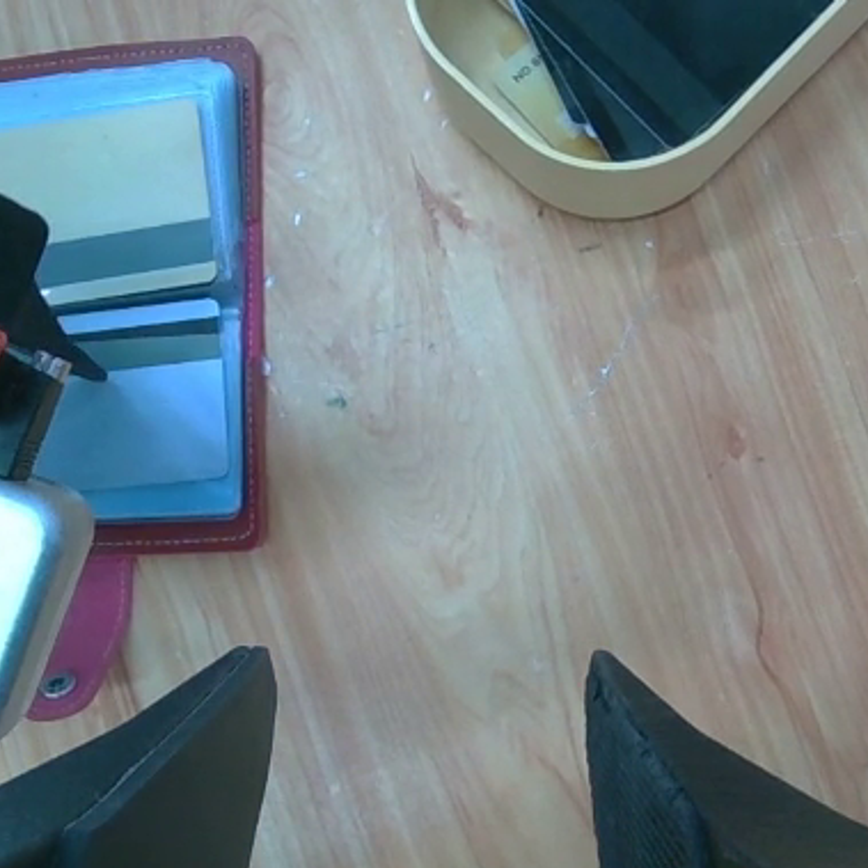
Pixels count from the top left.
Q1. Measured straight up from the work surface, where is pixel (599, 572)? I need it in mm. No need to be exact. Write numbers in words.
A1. zero millimetres

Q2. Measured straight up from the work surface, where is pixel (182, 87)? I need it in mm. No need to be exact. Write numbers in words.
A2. seventeen millimetres

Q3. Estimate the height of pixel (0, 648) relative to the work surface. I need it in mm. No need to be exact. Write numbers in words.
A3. one hundred sixty-six millimetres

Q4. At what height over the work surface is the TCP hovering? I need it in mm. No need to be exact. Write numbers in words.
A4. one hundred thirty-nine millimetres

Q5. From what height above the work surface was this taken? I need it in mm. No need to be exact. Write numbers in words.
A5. two hundred eighty-eight millimetres

